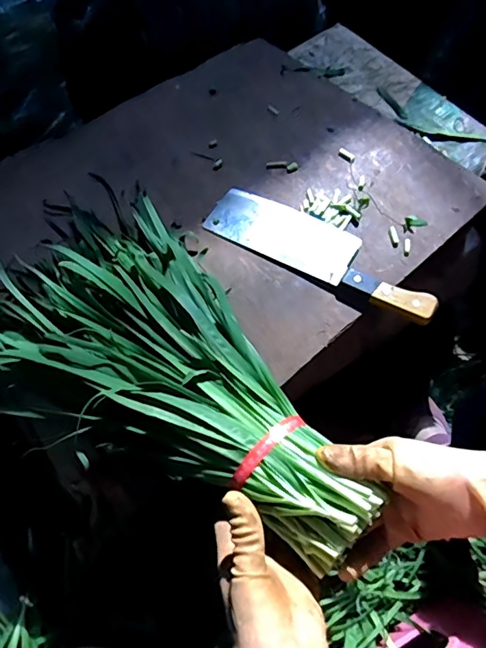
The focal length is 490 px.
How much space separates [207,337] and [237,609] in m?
0.21

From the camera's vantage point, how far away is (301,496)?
36.1 centimetres

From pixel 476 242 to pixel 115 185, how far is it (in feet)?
1.75

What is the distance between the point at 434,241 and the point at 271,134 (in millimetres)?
247

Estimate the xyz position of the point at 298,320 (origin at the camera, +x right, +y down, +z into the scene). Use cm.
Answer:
(5.8, -0.3, 51.5)

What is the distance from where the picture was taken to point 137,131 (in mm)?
660

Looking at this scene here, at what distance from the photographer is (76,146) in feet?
2.21

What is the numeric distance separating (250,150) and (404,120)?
0.21 m

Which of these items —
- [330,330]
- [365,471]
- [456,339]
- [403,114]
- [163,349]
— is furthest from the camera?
[456,339]

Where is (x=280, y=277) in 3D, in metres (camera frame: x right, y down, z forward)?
(0.042, -0.051, 0.539)

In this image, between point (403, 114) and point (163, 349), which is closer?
point (163, 349)

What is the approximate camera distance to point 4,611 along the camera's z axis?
59.5cm

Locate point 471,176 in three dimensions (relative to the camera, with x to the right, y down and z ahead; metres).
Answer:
(0.271, -0.174, 0.583)

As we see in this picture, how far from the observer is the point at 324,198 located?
0.58m

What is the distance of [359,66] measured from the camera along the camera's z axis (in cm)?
68.7

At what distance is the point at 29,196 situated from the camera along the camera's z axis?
0.61 meters

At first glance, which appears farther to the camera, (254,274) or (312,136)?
(312,136)

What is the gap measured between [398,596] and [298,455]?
0.41 m

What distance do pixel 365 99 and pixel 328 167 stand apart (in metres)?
0.14

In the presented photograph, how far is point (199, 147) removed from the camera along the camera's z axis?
0.63 metres

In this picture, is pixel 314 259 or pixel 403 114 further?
pixel 403 114

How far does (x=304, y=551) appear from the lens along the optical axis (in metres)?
0.38

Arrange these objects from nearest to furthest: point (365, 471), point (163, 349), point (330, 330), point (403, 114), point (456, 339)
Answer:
point (365, 471) < point (163, 349) < point (330, 330) < point (403, 114) < point (456, 339)
